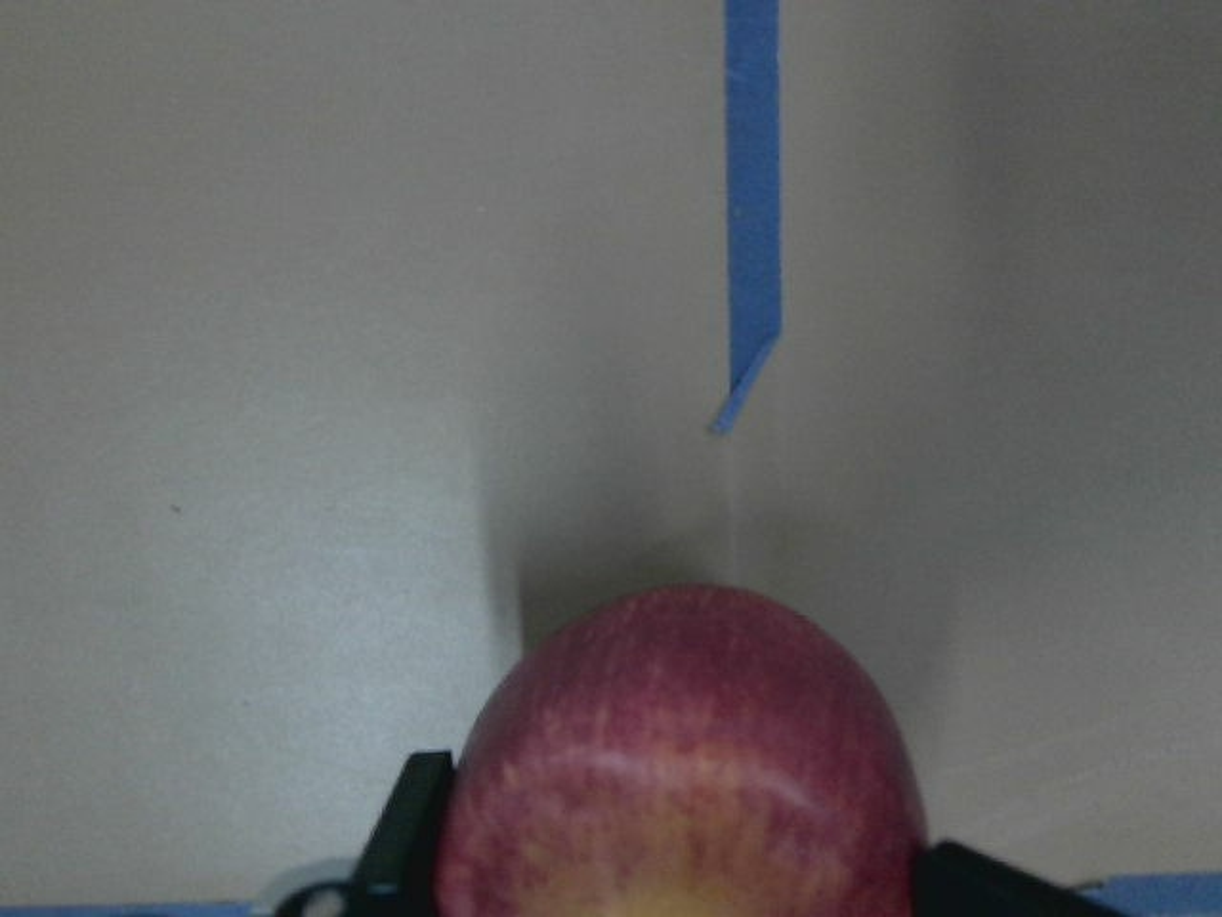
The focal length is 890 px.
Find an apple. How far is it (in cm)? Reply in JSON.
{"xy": [690, 755], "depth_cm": 11.3}
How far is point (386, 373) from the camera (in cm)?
16.9
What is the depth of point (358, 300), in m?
0.168
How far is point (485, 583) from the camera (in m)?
0.174
